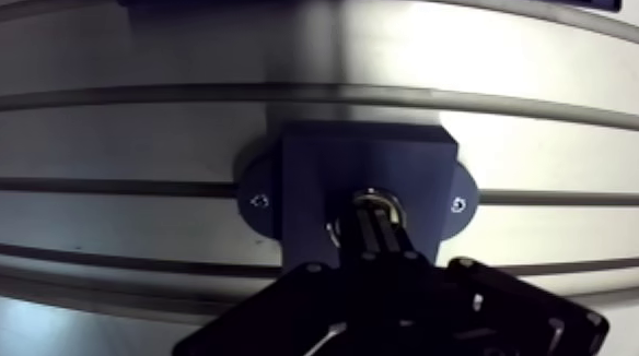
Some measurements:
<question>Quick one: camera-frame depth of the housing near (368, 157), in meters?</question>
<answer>0.174 m</answer>
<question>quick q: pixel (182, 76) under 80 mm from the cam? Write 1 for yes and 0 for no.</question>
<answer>0</answer>
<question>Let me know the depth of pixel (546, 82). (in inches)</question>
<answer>7.2 in</answer>
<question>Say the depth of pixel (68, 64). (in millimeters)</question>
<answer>174 mm</answer>
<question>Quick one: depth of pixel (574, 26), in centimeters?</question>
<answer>17.2 cm</answer>
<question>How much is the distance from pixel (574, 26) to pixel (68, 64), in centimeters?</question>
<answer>25.1 cm</answer>
